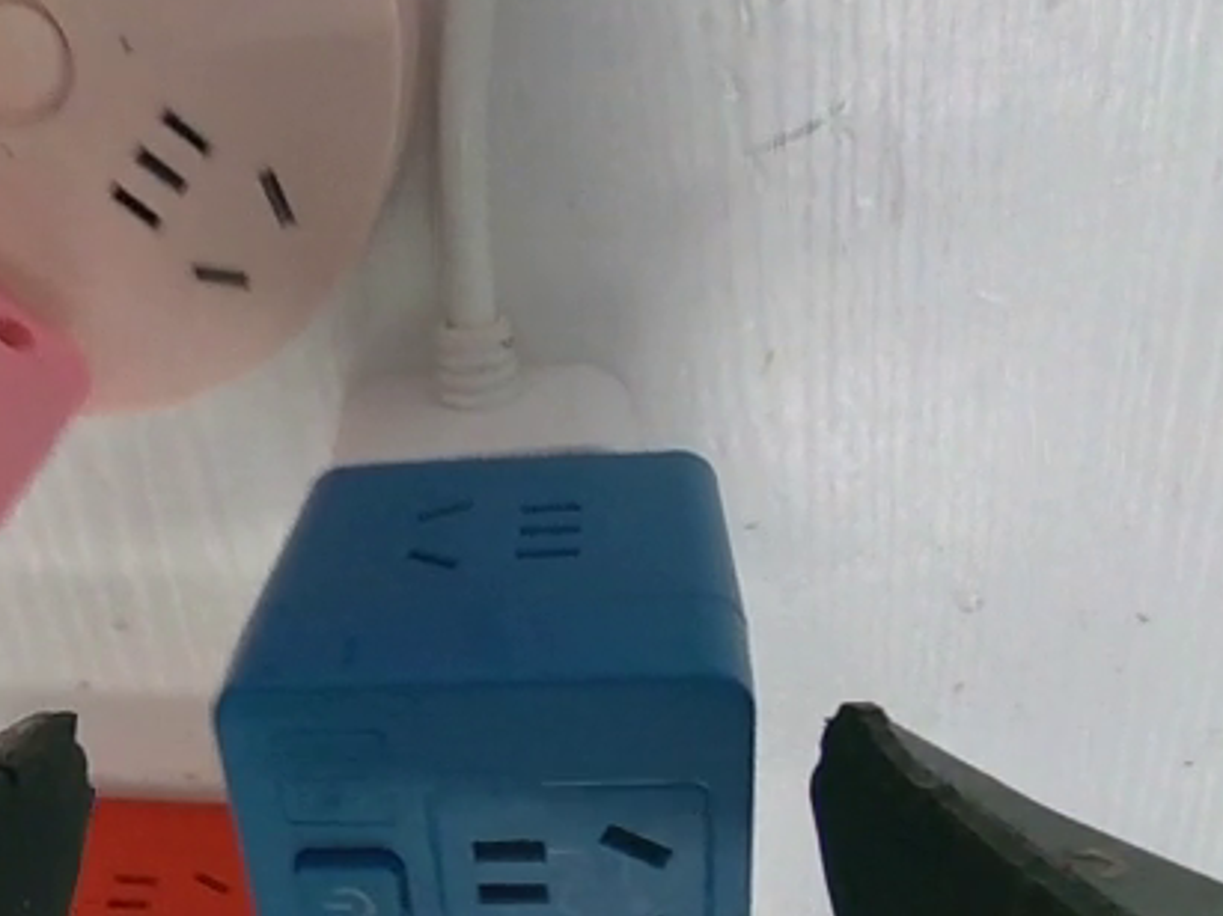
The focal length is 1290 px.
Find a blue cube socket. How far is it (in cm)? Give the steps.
Pixel: (489, 697)
Opposite edges: (224, 761), (751, 761)
Size in pixels = 751 − 224 = 527 px
True size ≈ 5.6 cm
Depth = focal length × true size ÷ size in pixels = 1290 × 5.6 ÷ 527 = 13.7 cm
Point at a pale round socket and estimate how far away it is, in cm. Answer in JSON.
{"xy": [84, 43], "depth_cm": 16.1}
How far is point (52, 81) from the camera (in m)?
0.163
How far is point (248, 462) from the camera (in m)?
0.232
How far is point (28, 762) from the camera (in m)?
0.128
